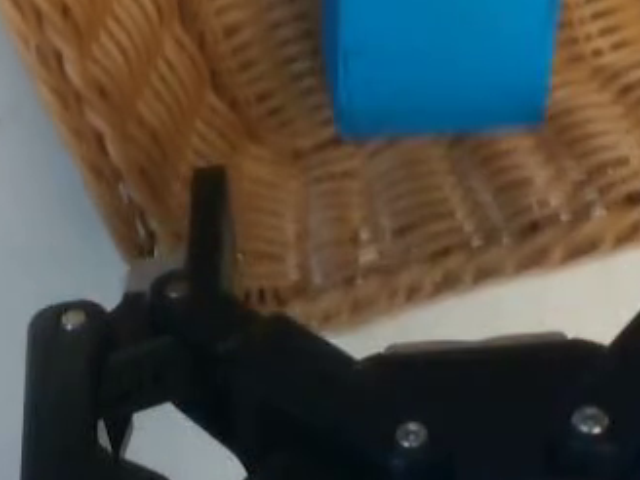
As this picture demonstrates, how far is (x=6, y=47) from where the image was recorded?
1.130ft

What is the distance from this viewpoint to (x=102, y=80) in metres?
0.29

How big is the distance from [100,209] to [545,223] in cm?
11.3

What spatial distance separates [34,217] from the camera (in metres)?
0.37

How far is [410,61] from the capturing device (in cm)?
28.0

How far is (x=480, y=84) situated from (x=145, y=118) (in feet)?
0.28

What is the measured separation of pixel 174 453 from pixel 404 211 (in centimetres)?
15.2

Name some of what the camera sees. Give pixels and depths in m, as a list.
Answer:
- shallow wicker basket (98,57): 0.287 m

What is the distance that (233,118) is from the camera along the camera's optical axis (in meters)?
0.34

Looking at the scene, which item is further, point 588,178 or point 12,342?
point 12,342

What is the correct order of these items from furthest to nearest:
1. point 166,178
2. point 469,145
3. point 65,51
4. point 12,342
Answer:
point 12,342 > point 469,145 > point 166,178 > point 65,51

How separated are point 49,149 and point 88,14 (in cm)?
8.5

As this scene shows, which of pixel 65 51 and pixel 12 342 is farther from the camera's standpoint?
pixel 12 342

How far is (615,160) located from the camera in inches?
12.38

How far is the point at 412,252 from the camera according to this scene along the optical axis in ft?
1.03

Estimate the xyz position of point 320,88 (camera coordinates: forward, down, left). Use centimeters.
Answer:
(33.8, -4.2, 0.0)

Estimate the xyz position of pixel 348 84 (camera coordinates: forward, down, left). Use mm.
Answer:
(283, -36, -7)

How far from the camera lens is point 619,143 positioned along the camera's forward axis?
318 mm
